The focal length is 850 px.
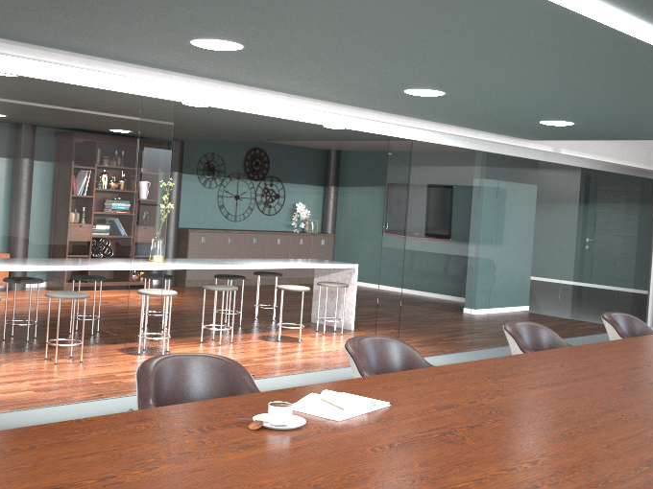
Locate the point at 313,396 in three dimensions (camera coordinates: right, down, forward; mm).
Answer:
(-39, 456, 2577)

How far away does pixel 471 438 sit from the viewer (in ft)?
7.65

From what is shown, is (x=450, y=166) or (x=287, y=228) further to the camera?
(x=287, y=228)

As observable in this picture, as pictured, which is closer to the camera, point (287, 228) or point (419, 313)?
point (419, 313)

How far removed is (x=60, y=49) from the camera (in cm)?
447

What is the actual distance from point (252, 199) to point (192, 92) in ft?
26.5

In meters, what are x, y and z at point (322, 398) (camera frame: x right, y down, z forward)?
(-0.01, 0.46, 2.56)

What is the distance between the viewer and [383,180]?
13.7 meters

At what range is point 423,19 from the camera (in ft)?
10.4

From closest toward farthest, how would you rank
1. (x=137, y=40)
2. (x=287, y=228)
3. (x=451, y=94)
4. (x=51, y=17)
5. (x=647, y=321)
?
(x=51, y=17)
(x=137, y=40)
(x=451, y=94)
(x=647, y=321)
(x=287, y=228)

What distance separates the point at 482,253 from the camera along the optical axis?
25.1 ft

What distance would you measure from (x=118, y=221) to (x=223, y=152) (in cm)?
797

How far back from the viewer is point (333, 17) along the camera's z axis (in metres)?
3.24

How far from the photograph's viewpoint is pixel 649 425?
2.63 meters

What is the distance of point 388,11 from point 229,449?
1734 mm

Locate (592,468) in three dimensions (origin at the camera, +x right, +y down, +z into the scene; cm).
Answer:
(66, 56, 213)

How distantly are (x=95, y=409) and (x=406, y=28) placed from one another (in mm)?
2927

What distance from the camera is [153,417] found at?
2330 millimetres

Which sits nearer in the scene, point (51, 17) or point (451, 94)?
point (51, 17)

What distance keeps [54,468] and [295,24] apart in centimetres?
212

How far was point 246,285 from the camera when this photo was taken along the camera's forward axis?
12851mm

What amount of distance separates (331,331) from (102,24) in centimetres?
557

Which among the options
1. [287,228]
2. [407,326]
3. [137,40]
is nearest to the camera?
[137,40]
